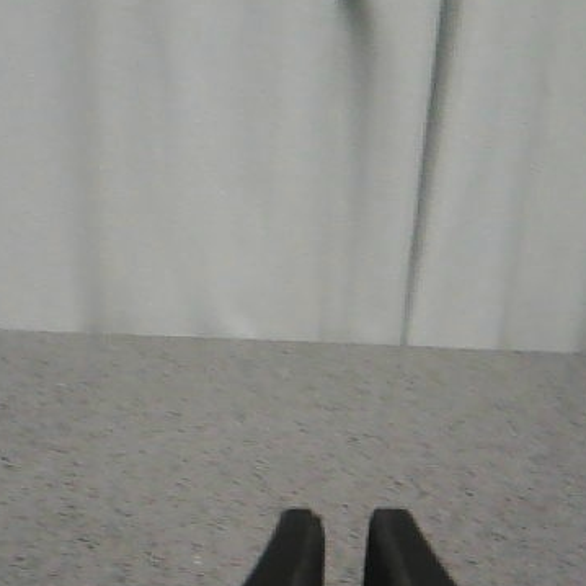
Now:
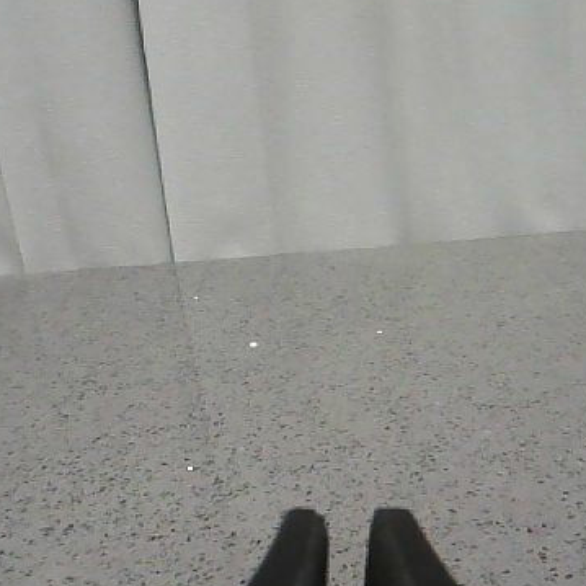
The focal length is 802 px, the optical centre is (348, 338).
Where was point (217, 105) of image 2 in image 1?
out of view
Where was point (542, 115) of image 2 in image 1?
[247, 226]
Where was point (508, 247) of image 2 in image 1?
[197, 350]
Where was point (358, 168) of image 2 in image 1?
[48, 245]
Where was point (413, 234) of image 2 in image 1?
[103, 316]
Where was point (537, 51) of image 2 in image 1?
[249, 166]
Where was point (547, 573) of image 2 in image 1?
out of view
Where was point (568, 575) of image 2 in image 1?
out of view
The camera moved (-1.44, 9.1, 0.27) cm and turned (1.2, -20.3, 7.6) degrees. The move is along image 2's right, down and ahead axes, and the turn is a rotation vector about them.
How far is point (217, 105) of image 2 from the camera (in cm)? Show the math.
Same point in image 1: out of view, so can't triangulate
Depth by eye ~ 59.4 cm
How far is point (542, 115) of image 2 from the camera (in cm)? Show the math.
Same point in image 1: (247, 226)
Lens distortion: small
Without the rotation = (247, 226) rotated by (-1.2, 20.3, -7.6) degrees = (521, 237)
Disparity in y = 237 - 115 = 122 px
Pixels from centre = 237 - 338 = -101 px
Depth = (focal length * move down - pixels from centre * move ahead) / disparity = (802 * 9.1 - (-101) * 0.27) / 122 = (7298.2 - (-27.27)) / 122 = 7325.47 / 122 = 60.0 cm
